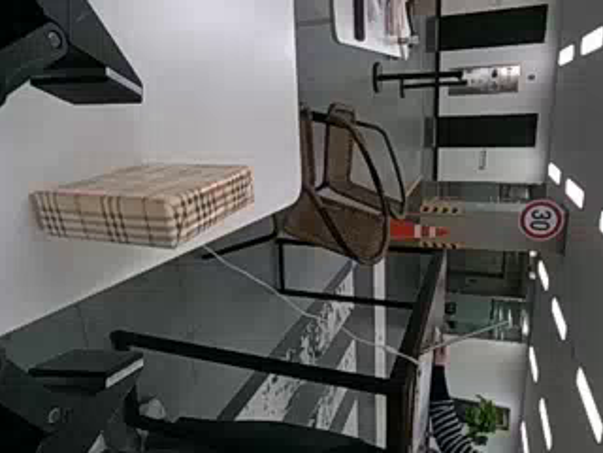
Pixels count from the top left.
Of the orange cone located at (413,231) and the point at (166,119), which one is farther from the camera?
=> The orange cone located at (413,231).
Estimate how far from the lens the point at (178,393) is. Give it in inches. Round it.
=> 67 in.
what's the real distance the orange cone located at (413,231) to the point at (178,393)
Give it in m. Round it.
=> 3.53 m.
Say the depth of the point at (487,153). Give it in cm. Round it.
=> 935 cm.
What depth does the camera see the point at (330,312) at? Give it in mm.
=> 3373 mm.
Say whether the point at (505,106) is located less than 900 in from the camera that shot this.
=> Yep.
